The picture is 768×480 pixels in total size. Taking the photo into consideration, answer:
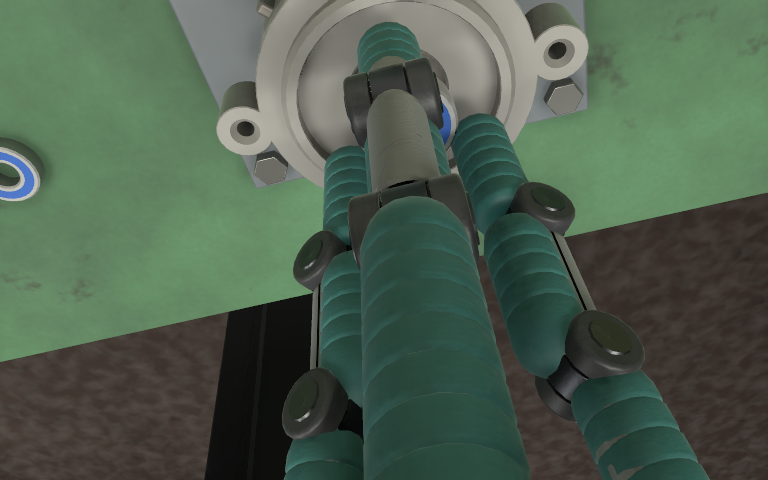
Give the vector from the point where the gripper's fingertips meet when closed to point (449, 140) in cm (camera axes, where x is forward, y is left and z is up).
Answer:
(0.9, -1.1, 0.3)

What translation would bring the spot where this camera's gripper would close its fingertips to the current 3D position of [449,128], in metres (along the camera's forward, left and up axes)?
(0.007, -0.011, 0.005)

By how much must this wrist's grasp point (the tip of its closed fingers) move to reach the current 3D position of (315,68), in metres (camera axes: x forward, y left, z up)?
(0.012, 0.026, 0.023)

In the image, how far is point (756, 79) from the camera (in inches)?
10.96

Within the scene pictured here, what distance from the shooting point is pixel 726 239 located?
1.525 m

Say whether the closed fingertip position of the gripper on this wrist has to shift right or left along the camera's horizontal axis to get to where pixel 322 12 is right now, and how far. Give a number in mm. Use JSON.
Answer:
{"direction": "left", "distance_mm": 23}

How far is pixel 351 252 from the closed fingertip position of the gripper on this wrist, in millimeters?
37

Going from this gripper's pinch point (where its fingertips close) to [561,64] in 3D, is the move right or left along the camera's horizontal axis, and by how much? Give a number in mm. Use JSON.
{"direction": "right", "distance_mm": 44}

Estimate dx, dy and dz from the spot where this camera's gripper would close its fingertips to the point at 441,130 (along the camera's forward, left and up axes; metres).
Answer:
(0.007, -0.009, 0.005)

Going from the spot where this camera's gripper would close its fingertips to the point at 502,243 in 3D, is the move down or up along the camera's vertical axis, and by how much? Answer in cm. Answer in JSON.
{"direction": "down", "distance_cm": 2.6}

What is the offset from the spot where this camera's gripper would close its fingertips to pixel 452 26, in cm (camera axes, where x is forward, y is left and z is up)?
(0.7, -1.2, 3.3)

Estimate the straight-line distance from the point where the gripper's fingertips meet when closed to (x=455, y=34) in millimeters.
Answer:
35

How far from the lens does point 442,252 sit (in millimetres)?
82

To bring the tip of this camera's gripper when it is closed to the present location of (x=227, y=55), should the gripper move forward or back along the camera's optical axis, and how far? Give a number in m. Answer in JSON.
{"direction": "forward", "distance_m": 0.071}

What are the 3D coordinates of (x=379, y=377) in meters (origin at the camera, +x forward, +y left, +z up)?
(0.068, 0.000, -0.014)

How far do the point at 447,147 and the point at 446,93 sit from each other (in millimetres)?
16

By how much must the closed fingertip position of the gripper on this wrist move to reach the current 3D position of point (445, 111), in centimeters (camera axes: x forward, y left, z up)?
(0.3, -1.0, 0.9)

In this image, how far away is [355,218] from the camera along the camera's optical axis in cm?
9.8
